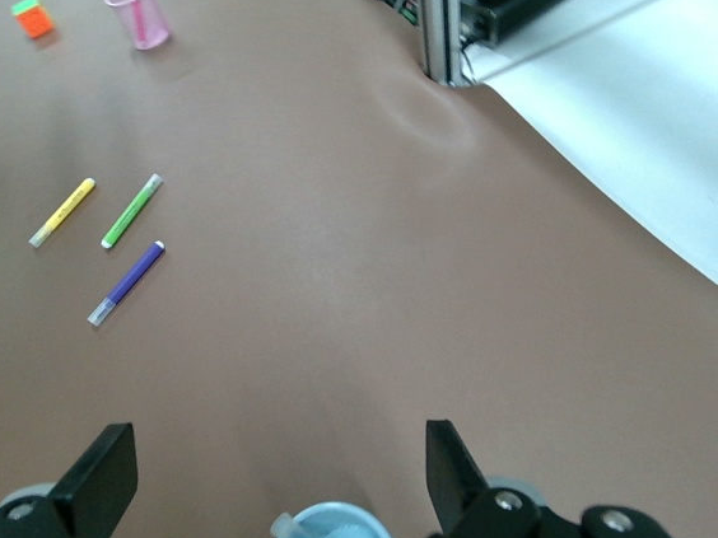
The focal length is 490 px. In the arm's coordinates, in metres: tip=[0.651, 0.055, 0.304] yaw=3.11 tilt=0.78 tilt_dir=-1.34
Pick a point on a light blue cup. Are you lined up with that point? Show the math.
Light blue cup: pixel (345, 528)
Spot straight below the gripper: (376, 517)
Offset right in the image ≈ -0.033 m
Offset up in the image ≈ 0.001 m
Image right, in the arm's axes = (cos(yaw), sin(yaw)) = (cos(3.11), sin(3.11)) = (-1.000, 0.032)
Image up, in the arm's axes = (-sin(yaw), cos(yaw)) = (-0.032, -1.000)
Move = offset right × image right + offset up × image up = -0.033 × (-1.000, 0.032) + 0.001 × (-0.032, -1.000) = (0.033, -0.002) m
New position = tip + move = (0.651, 0.055) + (0.033, -0.002) = (0.684, 0.053) m
Length of the move = √(0.033² + (-0.002)²) = 0.033 m
Lined up (within 0.02 m)? 0.033 ≥ 0.02, so no
